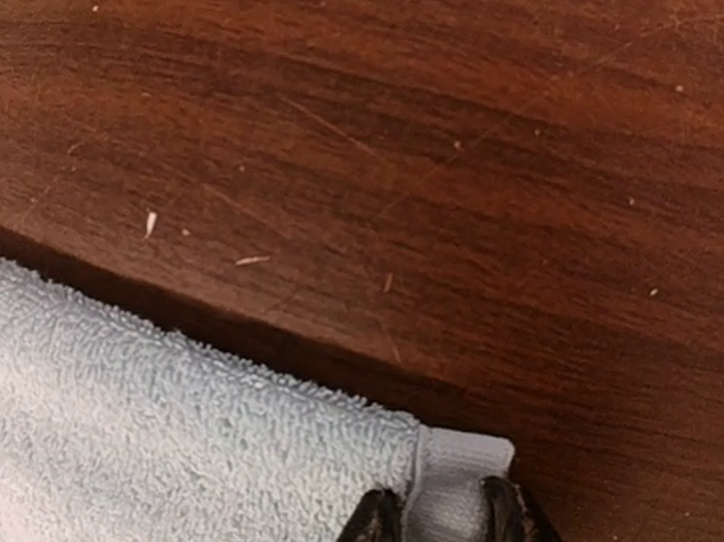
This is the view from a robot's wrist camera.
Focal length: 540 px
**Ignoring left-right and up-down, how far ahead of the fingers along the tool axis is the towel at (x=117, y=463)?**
0.3 in

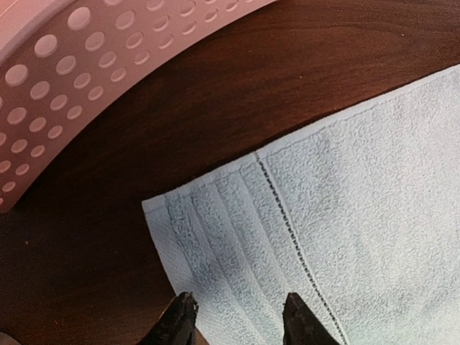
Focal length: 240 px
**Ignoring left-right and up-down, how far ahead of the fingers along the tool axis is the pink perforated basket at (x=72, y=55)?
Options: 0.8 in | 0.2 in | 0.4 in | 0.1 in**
0.8 in

